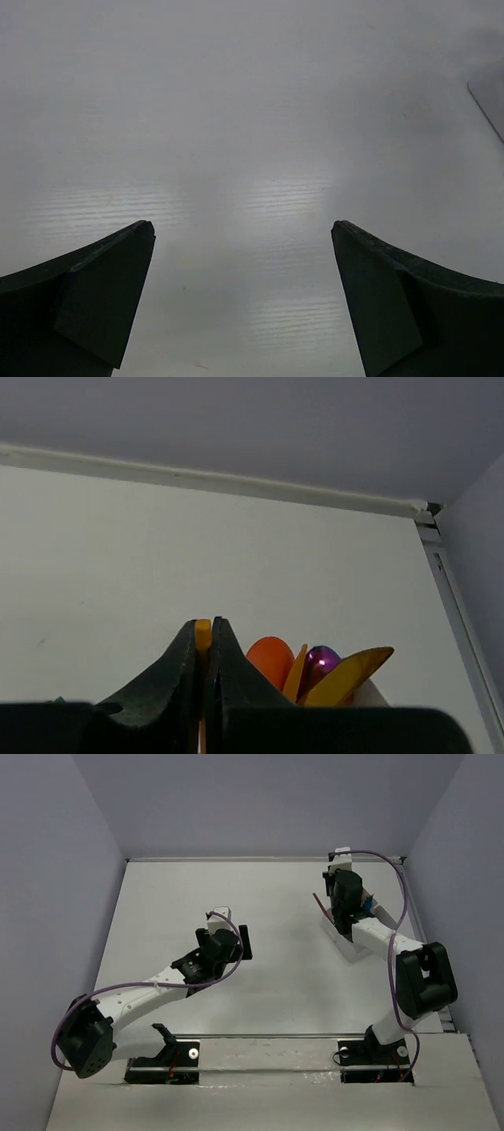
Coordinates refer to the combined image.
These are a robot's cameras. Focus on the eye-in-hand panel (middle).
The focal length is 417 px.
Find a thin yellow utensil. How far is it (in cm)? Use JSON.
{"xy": [204, 631], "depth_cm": 12.8}
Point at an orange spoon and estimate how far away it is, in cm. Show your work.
Location: (270, 659)
Opposite edges: (256, 641), (289, 674)
Size in pixels = sqrt((289 - 256)**2 + (674 - 641)**2) = 47 px
True size ~ 2.4 cm
Distance = focal length * true size / size in pixels = 417 * 2.4 / 47 = 21.3 cm
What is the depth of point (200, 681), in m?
0.098
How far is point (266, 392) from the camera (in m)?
0.397
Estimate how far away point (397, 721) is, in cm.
3.2
